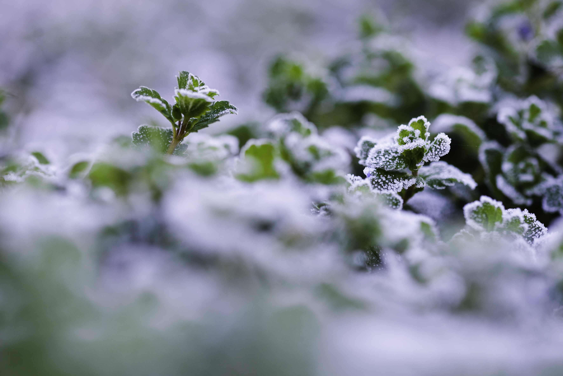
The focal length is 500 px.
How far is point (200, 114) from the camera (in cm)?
13.1
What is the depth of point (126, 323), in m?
0.088
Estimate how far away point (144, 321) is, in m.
0.088
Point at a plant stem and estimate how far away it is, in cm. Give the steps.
Position in the image: (177, 136)
Opposite edges: (169, 155), (185, 118)
Size in the image = √((185 − 169)² + (155 − 118)²) = 40 px
True size ≈ 1.1 cm
Distance from the camera = focal length × true size ÷ size in the image = 500 × 1.1 ÷ 40 = 13.8 cm
